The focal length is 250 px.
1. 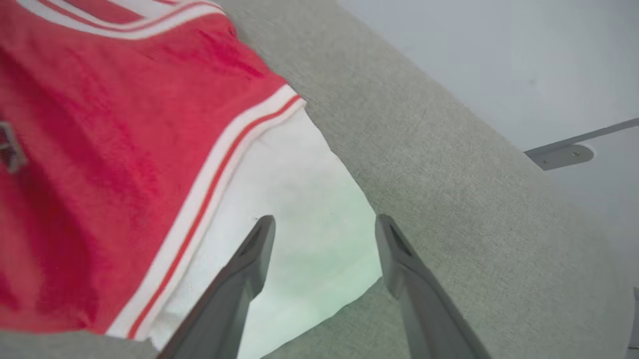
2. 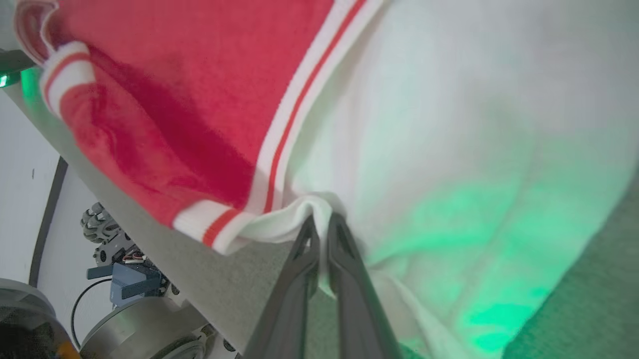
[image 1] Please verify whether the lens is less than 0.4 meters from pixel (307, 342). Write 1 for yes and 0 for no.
1
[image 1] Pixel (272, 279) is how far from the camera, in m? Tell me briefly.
About 0.155 meters.
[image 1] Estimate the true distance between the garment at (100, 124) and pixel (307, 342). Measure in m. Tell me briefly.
Straight line: 0.188 meters.
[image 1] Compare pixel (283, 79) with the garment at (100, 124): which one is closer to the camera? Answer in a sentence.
The garment at (100, 124) is closer.
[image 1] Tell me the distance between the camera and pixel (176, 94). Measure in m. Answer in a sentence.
Its depth is about 0.170 meters.
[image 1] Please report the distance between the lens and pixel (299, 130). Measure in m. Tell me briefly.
Somewhere near 0.183 meters.
